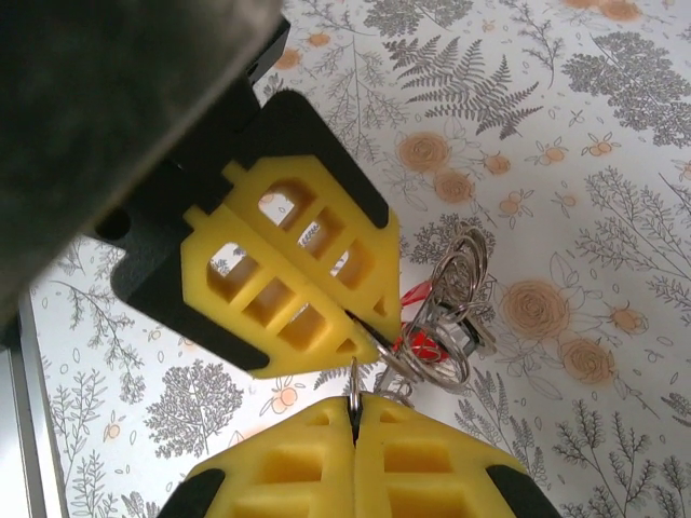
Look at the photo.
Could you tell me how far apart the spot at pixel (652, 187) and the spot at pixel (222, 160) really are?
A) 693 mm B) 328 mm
B)
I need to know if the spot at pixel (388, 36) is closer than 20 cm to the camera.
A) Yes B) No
B)
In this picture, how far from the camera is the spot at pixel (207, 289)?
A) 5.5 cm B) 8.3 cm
B)
